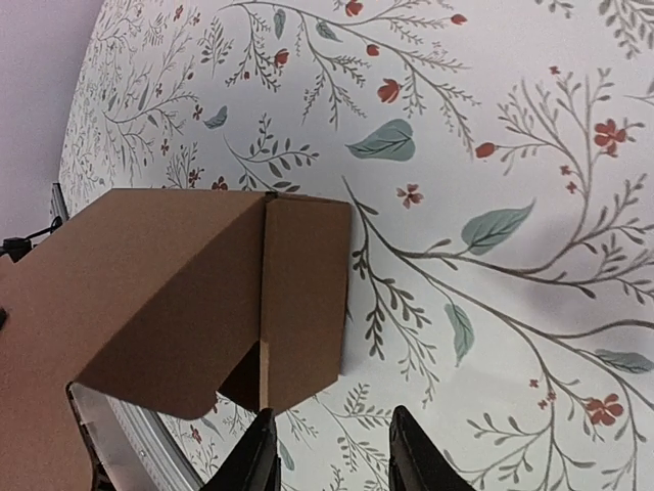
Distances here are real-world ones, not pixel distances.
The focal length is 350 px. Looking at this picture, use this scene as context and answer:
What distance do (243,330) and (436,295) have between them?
3.14 inches

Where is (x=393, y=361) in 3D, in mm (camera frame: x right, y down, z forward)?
(30, 55, 155)

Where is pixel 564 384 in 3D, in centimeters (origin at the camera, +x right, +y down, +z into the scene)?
(9.4, 5.6, 10.9)

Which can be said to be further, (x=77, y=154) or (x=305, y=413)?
(x=77, y=154)

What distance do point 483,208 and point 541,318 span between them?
0.049 meters

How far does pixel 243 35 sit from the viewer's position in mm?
204

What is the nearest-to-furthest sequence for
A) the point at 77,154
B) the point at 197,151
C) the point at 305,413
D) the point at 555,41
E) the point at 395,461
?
the point at 395,461 < the point at 555,41 < the point at 305,413 < the point at 197,151 < the point at 77,154

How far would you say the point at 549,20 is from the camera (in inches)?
3.99

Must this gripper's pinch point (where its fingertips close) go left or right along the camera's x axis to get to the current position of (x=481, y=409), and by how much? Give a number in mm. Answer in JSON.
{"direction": "right", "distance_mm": 65}

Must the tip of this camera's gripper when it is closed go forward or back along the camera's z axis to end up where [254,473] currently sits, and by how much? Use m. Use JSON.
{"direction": "back", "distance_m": 0.030}

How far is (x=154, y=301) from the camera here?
0.305 ft

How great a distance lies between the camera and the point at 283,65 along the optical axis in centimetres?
18.4

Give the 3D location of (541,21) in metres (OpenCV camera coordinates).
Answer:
(0.086, -0.090, 0.103)

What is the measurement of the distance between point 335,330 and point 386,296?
0.031 m

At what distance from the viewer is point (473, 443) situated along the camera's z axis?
0.434 feet

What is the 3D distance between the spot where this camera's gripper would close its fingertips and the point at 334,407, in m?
0.092

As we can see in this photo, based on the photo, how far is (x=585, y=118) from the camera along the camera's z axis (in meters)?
0.100

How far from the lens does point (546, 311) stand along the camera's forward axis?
11.4 centimetres

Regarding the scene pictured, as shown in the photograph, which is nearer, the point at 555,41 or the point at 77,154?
the point at 555,41

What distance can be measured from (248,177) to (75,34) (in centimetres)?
61.4

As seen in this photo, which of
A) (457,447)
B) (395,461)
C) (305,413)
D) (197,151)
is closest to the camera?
(395,461)

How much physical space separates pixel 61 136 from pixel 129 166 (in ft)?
1.475

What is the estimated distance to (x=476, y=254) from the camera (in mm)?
131

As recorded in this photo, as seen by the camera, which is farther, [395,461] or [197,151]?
[197,151]

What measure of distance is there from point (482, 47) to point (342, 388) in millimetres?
176

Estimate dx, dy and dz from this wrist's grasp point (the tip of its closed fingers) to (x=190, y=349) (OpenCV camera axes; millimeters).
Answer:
(-46, -18, 10)

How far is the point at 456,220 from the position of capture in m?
0.135
